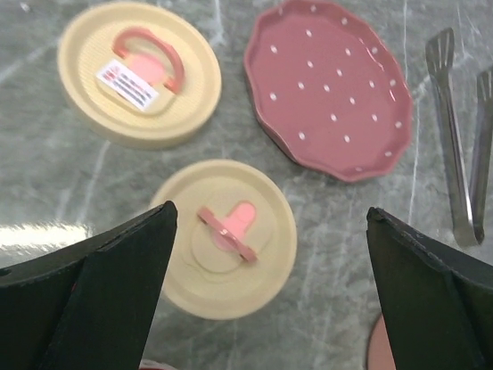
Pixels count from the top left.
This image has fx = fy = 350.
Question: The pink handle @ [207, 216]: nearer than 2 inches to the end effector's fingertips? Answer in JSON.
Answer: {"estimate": false}

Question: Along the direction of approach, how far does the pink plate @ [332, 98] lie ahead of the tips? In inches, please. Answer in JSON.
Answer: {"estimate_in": 7.8}

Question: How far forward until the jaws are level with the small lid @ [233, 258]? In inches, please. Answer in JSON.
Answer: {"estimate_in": 1.2}

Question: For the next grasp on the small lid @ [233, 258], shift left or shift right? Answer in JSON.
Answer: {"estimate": "left"}

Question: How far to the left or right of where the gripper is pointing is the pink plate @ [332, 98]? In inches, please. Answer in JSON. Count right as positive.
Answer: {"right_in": 2.0}

